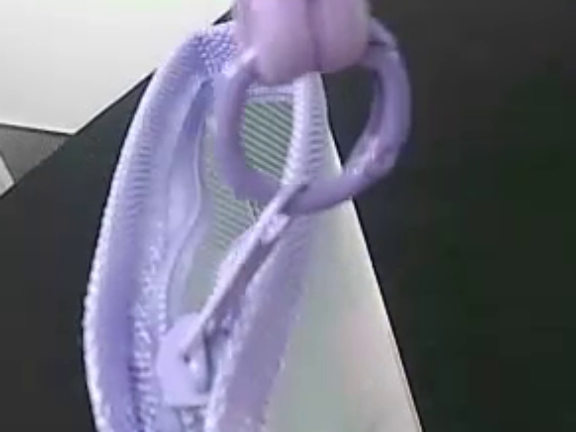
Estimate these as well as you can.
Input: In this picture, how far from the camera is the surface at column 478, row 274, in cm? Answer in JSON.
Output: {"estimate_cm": 39.8}
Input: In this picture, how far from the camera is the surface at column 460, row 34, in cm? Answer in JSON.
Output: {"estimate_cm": 53.1}
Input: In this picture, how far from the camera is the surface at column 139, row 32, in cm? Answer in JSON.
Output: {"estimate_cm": 135.5}
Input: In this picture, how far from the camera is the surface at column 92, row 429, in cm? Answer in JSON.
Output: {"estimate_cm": 40.0}
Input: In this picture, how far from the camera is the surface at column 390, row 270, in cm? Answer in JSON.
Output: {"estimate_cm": 41.6}
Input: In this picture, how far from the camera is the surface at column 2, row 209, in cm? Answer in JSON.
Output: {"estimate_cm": 55.3}
